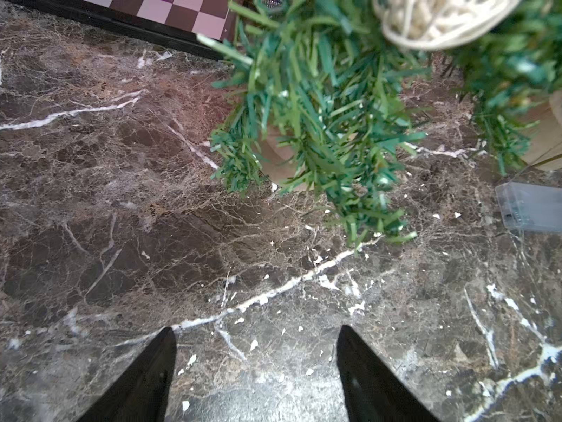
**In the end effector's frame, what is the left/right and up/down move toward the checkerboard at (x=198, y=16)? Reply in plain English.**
The sideways and vertical offset from the gripper's axis to the checkerboard at (x=198, y=16) is 6.6 cm left and 14.8 cm up.

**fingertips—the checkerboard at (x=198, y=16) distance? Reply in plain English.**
The checkerboard at (x=198, y=16) lies roughly 32.5 cm from the fingertips.

